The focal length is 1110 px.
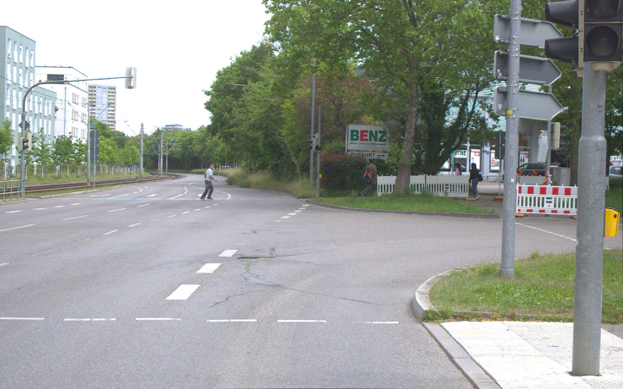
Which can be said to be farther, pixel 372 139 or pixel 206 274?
pixel 372 139

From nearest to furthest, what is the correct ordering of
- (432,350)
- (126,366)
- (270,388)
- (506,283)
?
1. (270,388)
2. (126,366)
3. (432,350)
4. (506,283)

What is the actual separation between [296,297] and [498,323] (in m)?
3.01

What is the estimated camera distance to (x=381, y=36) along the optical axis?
4472cm

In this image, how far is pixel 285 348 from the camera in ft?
31.4

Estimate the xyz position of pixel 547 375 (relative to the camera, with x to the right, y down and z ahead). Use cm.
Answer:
(175, 135, 814)

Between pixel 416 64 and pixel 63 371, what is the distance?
1478 inches

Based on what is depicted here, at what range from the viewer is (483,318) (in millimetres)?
11006

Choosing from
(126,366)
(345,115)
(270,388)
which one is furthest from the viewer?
(345,115)

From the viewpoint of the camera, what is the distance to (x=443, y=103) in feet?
178

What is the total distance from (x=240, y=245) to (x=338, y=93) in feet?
122

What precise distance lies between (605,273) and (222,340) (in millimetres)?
7023

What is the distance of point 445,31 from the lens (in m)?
41.9

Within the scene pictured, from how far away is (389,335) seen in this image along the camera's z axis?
10.5 meters

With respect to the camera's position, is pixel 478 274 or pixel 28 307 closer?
pixel 28 307

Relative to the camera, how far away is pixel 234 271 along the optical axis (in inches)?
633

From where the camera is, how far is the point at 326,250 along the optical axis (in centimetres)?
2046

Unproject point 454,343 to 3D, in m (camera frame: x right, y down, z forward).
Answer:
(1.27, 1.33, 9.74)

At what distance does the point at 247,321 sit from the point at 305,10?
30719 millimetres

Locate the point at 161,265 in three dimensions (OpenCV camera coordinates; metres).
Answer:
(-2.24, 1.11, 16.77)

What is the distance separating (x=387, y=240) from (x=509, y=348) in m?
14.5

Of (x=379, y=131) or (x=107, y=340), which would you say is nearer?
(x=107, y=340)

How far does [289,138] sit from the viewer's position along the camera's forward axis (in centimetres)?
6580
